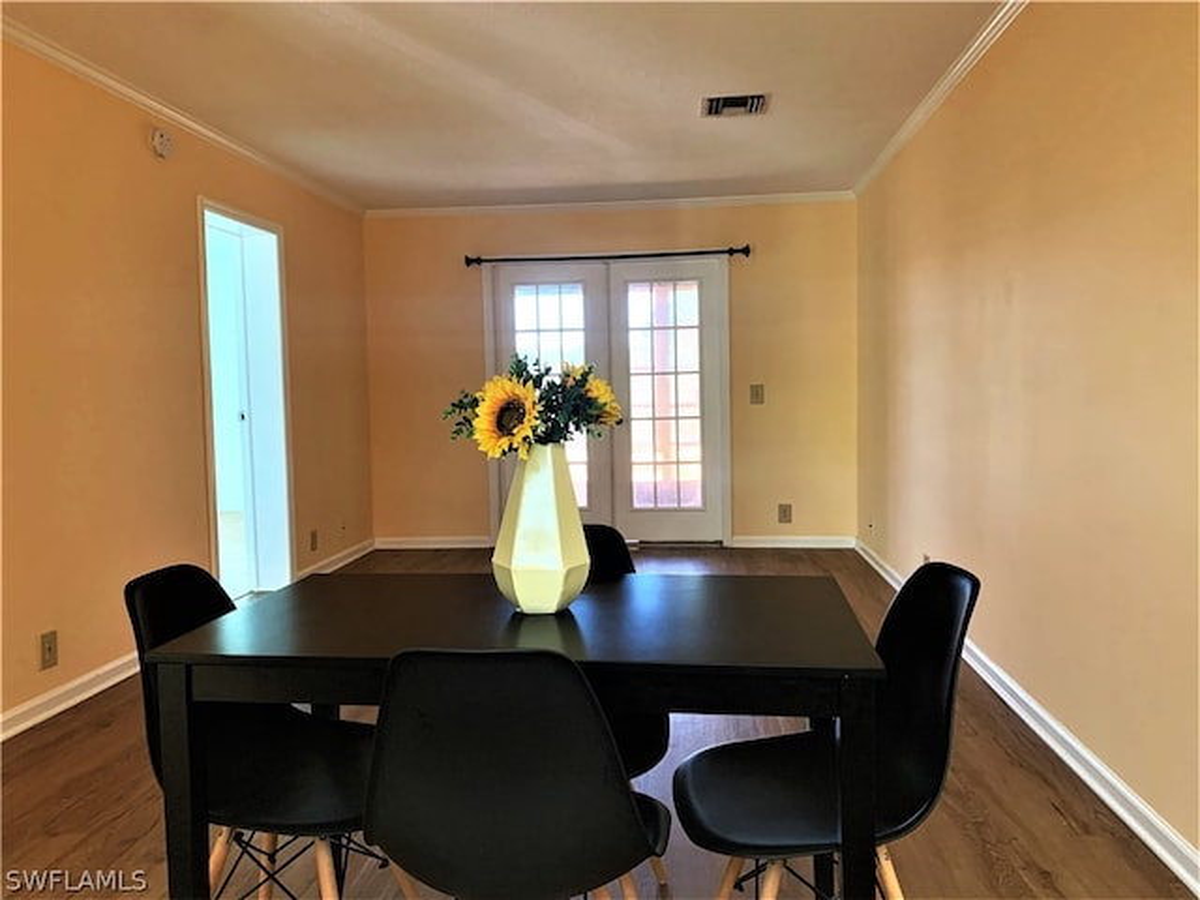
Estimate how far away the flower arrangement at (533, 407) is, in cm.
146.5
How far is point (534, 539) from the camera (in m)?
1.473
